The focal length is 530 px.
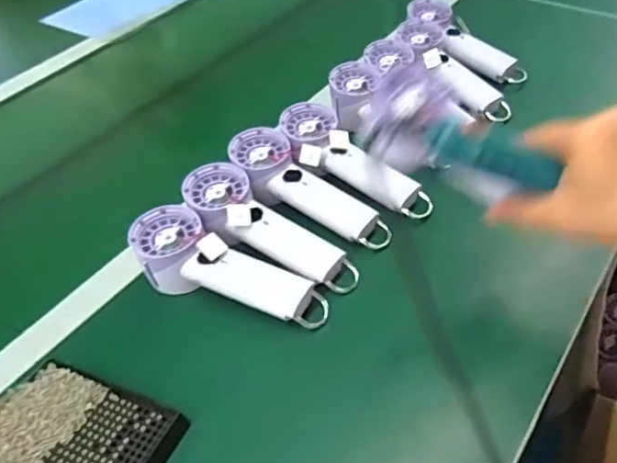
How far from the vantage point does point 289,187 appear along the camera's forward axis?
1.858 ft

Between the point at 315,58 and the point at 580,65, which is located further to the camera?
the point at 315,58

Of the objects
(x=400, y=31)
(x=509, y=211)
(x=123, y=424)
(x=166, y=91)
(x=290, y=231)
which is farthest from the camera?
(x=166, y=91)

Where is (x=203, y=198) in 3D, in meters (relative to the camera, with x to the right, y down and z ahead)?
(-0.100, -0.033, 0.559)

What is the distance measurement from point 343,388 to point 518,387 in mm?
186

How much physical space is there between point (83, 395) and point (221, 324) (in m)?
0.135

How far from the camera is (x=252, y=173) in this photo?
0.571m

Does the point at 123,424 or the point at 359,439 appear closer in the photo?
the point at 123,424

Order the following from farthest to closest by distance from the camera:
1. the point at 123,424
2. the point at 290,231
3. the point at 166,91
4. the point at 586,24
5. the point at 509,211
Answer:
the point at 166,91
the point at 586,24
the point at 290,231
the point at 123,424
the point at 509,211

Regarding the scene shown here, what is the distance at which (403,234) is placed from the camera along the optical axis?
578 millimetres

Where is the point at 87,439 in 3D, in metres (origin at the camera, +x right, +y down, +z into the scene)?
(-0.165, 0.160, 0.445)

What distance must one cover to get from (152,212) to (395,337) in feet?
0.915

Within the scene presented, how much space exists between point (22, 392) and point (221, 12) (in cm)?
93.7

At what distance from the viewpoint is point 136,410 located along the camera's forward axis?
0.454m

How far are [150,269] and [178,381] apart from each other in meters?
0.108

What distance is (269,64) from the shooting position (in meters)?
1.258

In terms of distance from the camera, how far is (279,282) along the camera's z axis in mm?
495

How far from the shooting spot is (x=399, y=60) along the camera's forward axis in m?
0.680

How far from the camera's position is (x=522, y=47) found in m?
0.931

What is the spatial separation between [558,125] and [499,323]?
27.4 cm

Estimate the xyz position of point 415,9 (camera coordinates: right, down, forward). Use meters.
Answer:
(0.156, -0.319, 0.749)

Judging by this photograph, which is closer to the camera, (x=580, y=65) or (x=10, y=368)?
(x=10, y=368)

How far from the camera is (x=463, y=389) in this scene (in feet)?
1.813
